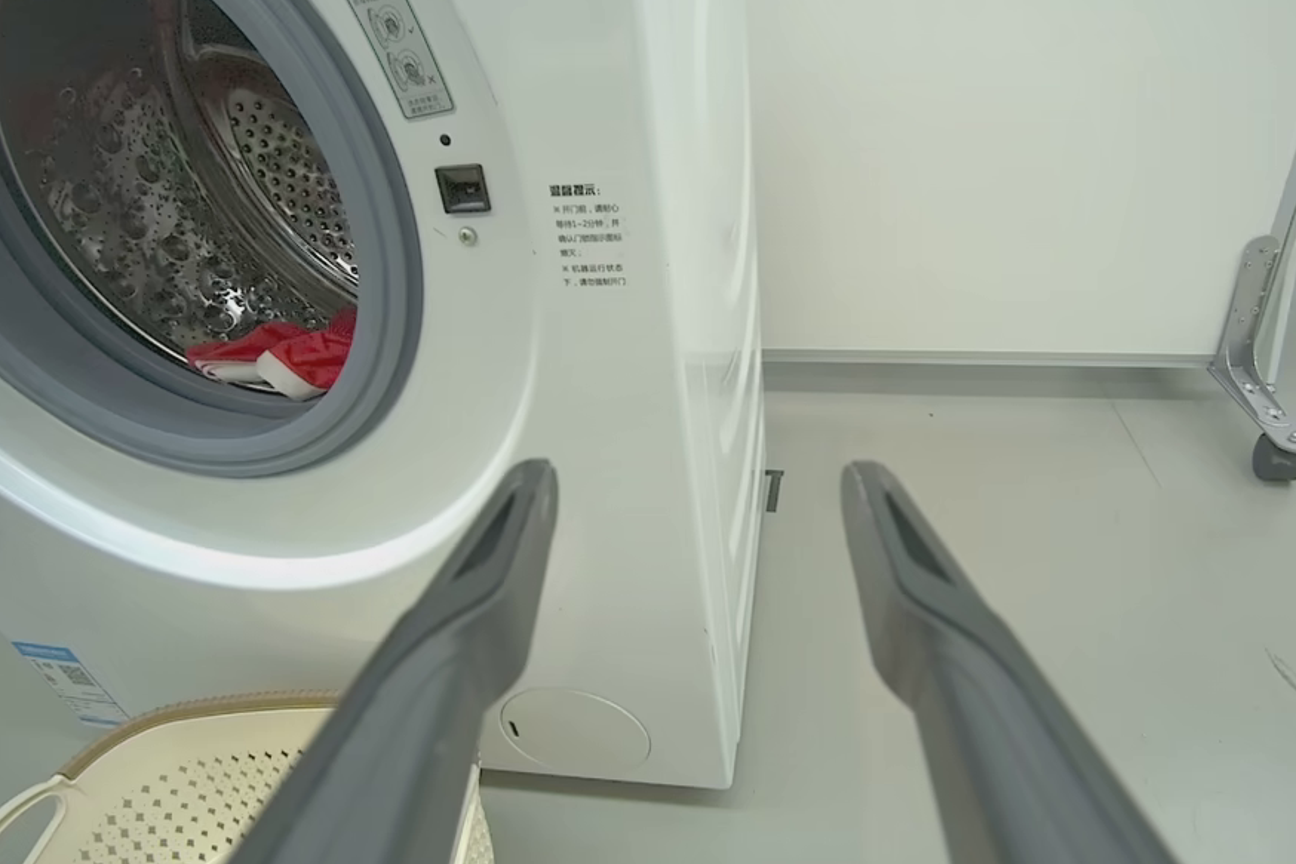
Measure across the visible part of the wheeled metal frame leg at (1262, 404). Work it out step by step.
Real size: about 24.1 cm
Edges: (1238, 272), (1277, 481)
Apparent size = sqrt((1277 - 1238)^2 + (481 - 272)^2) = 213 px
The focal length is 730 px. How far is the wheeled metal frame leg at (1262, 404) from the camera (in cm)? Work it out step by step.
Depth = focal length * real size / apparent size = 730 * 24.1 / 213 = 82.6 cm
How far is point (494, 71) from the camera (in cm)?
27.5
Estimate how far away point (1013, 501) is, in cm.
82.3
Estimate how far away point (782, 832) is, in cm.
53.6
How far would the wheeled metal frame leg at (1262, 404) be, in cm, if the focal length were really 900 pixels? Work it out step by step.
Depth = focal length * real size / apparent size = 900 * 24.1 / 213 = 101.8 cm
